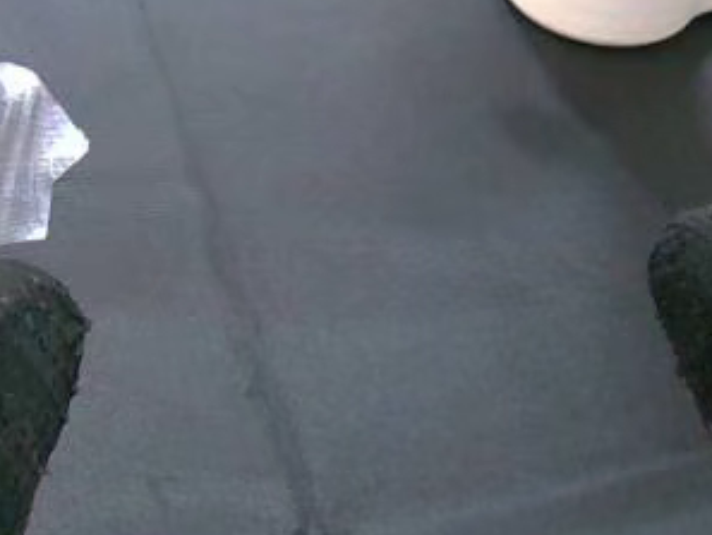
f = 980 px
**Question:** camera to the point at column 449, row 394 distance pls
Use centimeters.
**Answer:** Approx. 18.8 cm.

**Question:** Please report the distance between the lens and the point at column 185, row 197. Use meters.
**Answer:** Approx. 0.212 m.

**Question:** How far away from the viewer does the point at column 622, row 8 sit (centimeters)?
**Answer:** Approx. 24.3 cm.

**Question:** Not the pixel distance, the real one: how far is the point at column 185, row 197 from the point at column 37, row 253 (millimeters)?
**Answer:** Approx. 34 mm.

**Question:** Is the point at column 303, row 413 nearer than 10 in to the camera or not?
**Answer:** Yes.

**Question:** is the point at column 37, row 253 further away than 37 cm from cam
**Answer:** No.

